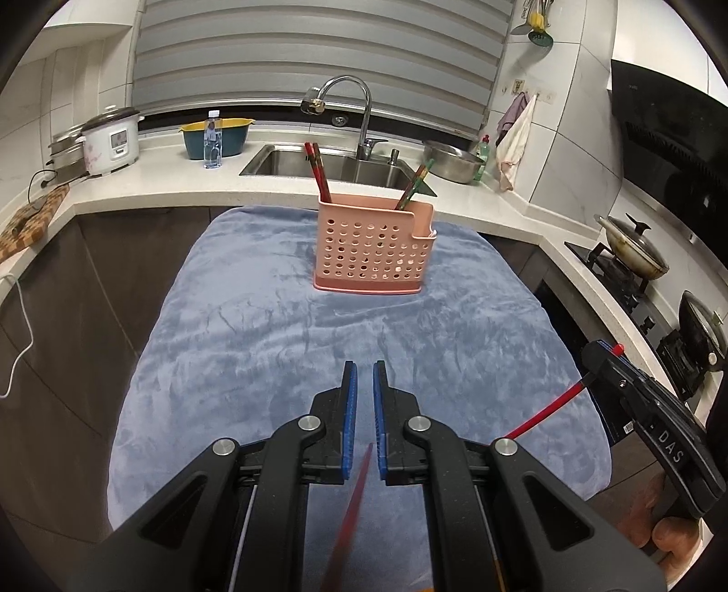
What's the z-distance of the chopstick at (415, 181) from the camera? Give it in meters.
Approximately 0.411m.
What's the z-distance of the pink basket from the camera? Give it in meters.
Approximately 0.411m.
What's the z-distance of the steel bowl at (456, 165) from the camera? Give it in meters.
Approximately 0.931m.
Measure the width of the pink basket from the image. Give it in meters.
Close to 0.179m.
